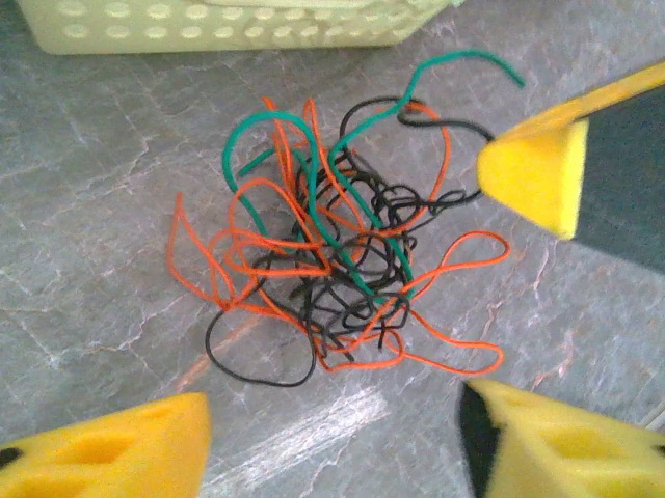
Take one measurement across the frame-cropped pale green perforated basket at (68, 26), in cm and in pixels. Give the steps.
Physical size ≈ 18.6 cm
Edges: (30, 26), (420, 26)
Size in pixels = 420 − 30 = 390 px
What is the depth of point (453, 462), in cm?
24.3
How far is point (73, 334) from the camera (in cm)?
16.6
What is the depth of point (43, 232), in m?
0.164
